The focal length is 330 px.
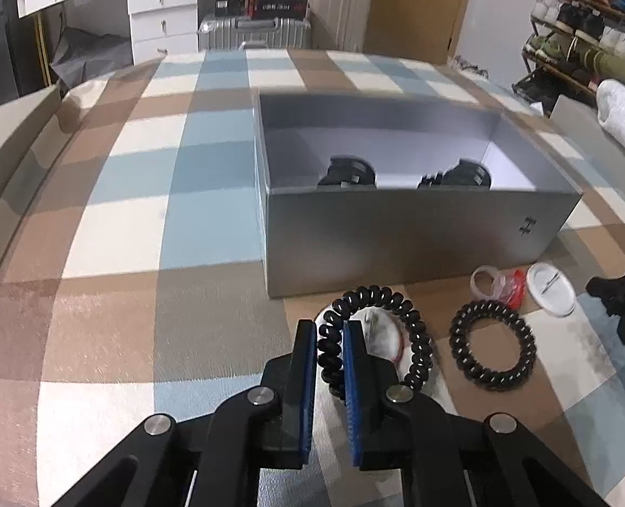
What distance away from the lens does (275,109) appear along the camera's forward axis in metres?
0.182

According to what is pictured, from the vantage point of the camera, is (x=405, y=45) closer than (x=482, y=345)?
No

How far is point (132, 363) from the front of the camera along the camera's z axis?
0.421 ft

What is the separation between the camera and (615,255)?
0.697 feet

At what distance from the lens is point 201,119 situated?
27.6cm

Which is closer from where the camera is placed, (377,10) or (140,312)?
(140,312)

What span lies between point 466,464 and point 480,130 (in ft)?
0.749

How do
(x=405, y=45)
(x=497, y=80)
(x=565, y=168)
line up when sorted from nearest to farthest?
(x=565, y=168) < (x=497, y=80) < (x=405, y=45)

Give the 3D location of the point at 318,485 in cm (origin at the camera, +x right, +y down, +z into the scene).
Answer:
(0.1, 8.8, 10.4)

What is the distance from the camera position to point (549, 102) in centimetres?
115.4

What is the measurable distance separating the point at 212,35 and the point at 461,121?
1292 mm

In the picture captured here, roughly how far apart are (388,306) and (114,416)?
0.128 m

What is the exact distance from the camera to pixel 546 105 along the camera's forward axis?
3.834 ft

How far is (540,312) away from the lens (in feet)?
0.544

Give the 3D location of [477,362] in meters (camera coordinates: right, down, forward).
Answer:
(0.077, 0.051, 0.136)

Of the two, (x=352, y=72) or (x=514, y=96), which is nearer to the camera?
(x=352, y=72)

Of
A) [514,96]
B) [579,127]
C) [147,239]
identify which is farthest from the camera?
[514,96]

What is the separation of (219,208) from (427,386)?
0.153 meters

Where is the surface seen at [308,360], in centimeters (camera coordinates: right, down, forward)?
(-0.1, 3.0, 9.2)

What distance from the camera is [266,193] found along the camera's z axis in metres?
0.113

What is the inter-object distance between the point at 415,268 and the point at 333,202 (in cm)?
6.8

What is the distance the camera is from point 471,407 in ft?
0.420

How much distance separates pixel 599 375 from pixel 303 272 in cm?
18.9
